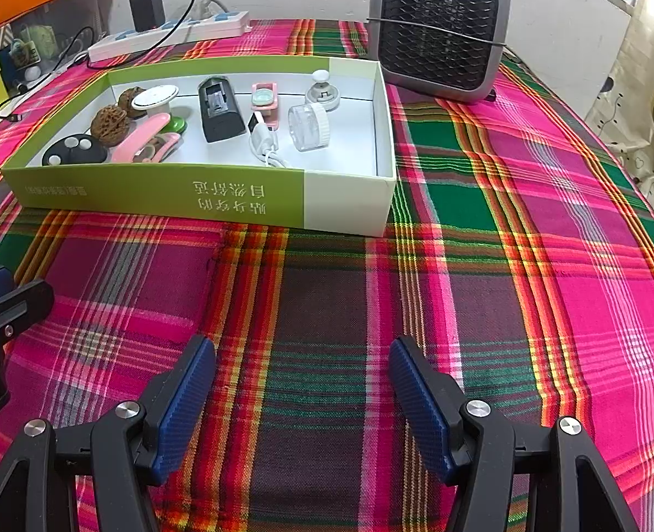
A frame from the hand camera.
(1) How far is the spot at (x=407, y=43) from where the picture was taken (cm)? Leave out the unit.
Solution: 22.7
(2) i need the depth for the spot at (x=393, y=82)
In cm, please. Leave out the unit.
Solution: 26.6
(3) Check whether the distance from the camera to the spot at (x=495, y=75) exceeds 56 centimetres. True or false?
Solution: false
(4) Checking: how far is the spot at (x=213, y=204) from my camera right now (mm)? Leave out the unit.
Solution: 149
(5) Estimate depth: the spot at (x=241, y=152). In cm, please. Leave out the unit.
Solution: 19.5
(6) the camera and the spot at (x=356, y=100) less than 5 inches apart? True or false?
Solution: false
